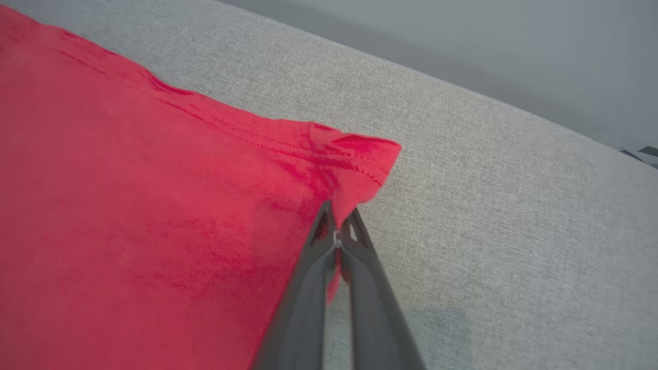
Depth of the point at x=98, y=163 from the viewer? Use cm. 14.0 centimeters.
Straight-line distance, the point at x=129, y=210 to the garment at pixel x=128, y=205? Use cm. 0.3 centimeters.
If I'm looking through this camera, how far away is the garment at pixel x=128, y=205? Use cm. 13.6 centimeters.
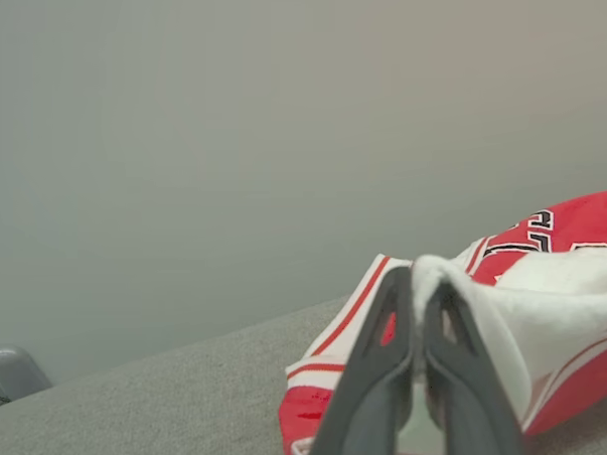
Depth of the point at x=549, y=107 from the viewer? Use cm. 52.9 centimeters.
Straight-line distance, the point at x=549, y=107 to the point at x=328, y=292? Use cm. 34.4 centimeters.
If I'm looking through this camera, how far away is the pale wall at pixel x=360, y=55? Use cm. 48.0 centimeters.
